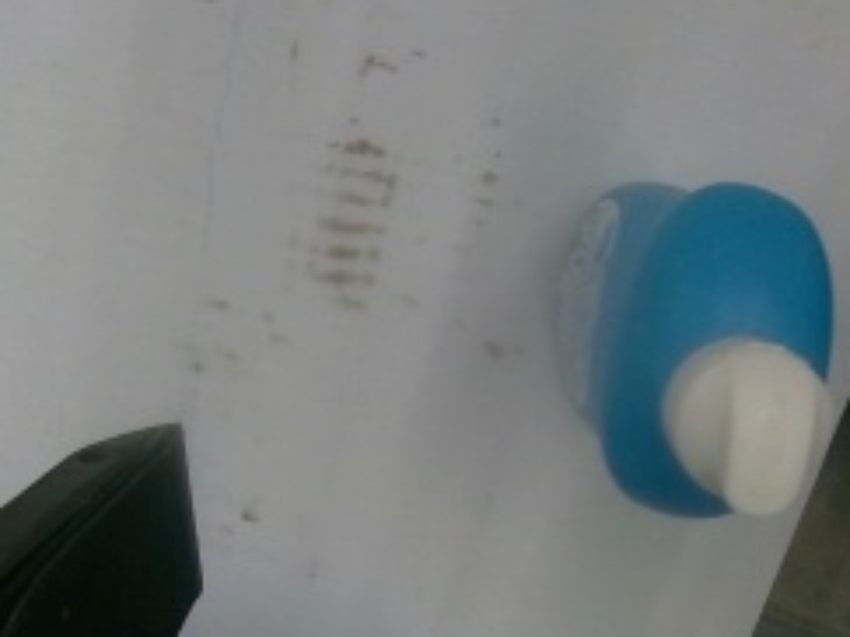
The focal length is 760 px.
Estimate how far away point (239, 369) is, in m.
0.351
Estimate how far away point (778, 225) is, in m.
0.180
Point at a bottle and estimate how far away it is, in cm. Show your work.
Pixel: (694, 285)
Edges: (694, 194), (694, 516)
Apparent size = 516 - 194 = 322 px
Physical size ≈ 7.9 cm
Distance = focal length · physical size / apparent size = 760 · 7.9 / 322 = 18.6 cm
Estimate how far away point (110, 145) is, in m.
0.326
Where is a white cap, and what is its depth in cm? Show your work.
Pixel: (746, 393)
Edges: (716, 492), (769, 343)
Apparent size = √((769 - 716)² + (492 - 343)²) = 158 px
Physical size ≈ 3.3 cm
Distance = focal length · physical size / apparent size = 760 · 3.3 / 158 = 15.9 cm
